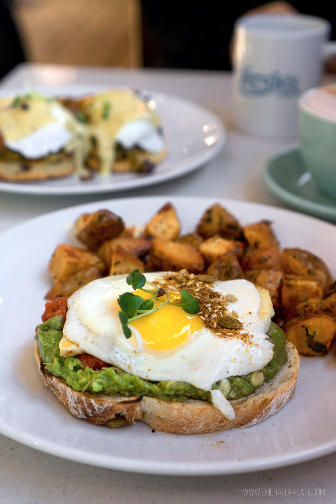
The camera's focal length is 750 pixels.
1. So how long's the crispy potato wedge seen at (72, 270)?
(A) 8.2 centimetres
(B) 3.8 centimetres
(C) 0.8 centimetres
(D) 1.7 centimetres
B
2. Longest visible extent of the fried egg seen at (171, 336)?
(A) 10.1 centimetres
(B) 3.9 centimetres
(C) 6.3 centimetres
(D) 16.1 centimetres
A
3. Order the microgreen sprig and the white ceramic mug seen at (275, 69) by distance to the camera: which is closest?
(A) the white ceramic mug
(B) the microgreen sprig
B
4. How wide do my fingers need to spread to hold the white ceramic mug seen at (275, 69)?
(A) 8.0 centimetres
(B) 16.3 centimetres
(C) 1.9 centimetres
(D) 3.9 centimetres
A
5. Looking at this photo, is the roasted potato cube seen at (73, 283) or the fried egg seen at (171, 336) farther from where the picture was taken?
(A) the roasted potato cube
(B) the fried egg
A
6. Measured side to side, is the crispy potato wedge seen at (72, 270) larger than 5 centimetres?
(A) Yes
(B) No
B
7. Depth-wise, the slice of sourdough bread seen at (178, 412) or the crispy potato wedge seen at (72, 270): which comes first?
(A) the slice of sourdough bread
(B) the crispy potato wedge
A
